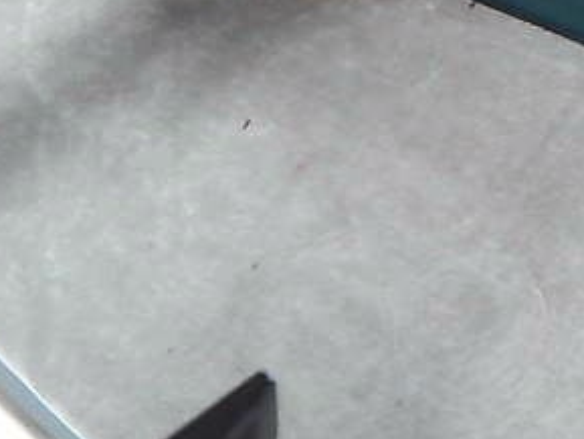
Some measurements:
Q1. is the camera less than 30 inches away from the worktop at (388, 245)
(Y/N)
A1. Y

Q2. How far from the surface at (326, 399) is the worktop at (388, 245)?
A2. About 2.6 inches

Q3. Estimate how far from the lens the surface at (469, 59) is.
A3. About 15.8 inches

